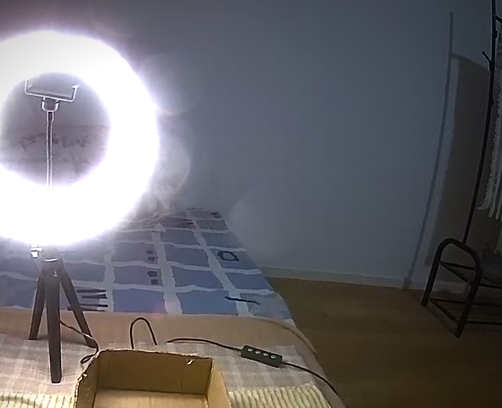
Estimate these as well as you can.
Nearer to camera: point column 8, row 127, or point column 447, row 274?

point column 8, row 127

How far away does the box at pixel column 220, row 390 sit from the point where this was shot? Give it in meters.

around 0.49 metres

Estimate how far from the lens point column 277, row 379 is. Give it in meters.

around 0.62 metres

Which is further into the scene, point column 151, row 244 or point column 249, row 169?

point column 249, row 169

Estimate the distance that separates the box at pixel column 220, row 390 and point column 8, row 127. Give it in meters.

around 0.45 metres

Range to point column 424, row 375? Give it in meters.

around 1.36 metres

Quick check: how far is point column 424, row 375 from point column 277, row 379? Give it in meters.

around 1.01 metres

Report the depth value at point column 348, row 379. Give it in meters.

around 1.29 metres

